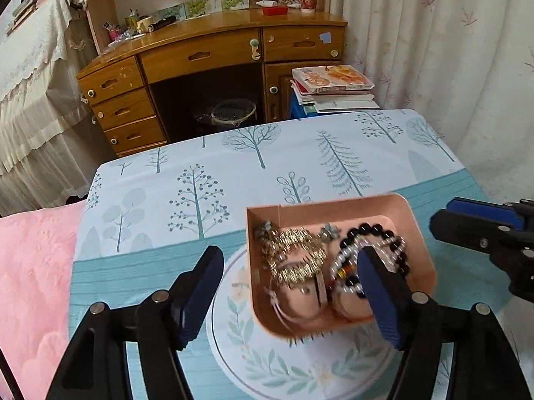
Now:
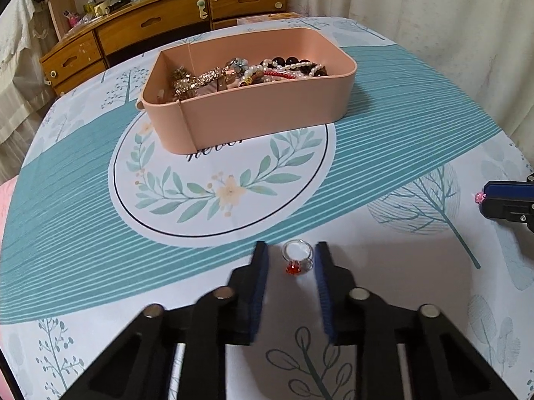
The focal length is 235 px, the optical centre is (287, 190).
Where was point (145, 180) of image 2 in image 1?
[251, 357]
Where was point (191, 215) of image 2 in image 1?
[297, 390]
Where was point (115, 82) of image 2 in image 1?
[177, 185]
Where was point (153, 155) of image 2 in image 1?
[254, 333]
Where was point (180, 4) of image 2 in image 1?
[232, 40]
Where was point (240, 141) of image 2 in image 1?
[331, 332]
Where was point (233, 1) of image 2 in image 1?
[288, 44]
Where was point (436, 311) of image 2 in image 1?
on the gripper
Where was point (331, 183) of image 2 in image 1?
[390, 369]
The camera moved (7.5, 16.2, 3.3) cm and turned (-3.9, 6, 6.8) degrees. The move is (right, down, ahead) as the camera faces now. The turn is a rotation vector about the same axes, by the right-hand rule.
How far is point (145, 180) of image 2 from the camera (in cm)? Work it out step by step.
Match in image 1: (251, 357)
Lens distortion: too large to triangulate
Estimated depth ≈ 16.0 cm
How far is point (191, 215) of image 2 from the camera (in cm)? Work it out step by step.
Match in image 1: (297, 390)
Lens distortion: too large to triangulate
Estimated depth ≈ 14.4 cm
